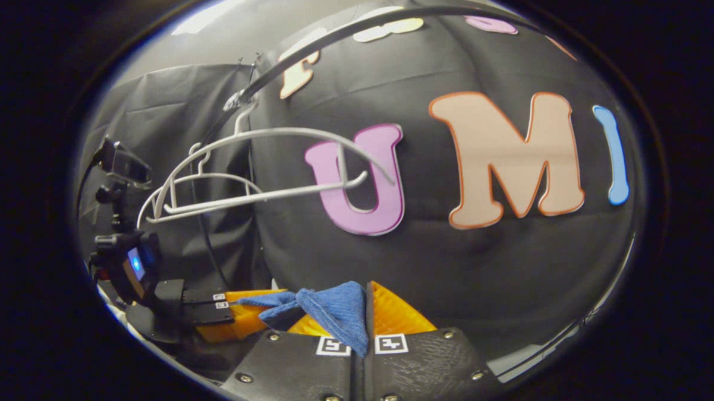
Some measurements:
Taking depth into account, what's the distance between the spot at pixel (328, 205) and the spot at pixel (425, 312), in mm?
445 millimetres
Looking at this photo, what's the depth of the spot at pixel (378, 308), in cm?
9.9 centimetres
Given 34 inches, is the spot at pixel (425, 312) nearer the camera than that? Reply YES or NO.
YES
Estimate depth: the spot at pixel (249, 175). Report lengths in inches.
26.8 inches
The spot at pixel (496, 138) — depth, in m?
0.259 metres
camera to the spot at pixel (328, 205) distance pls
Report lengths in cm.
52.9 centimetres
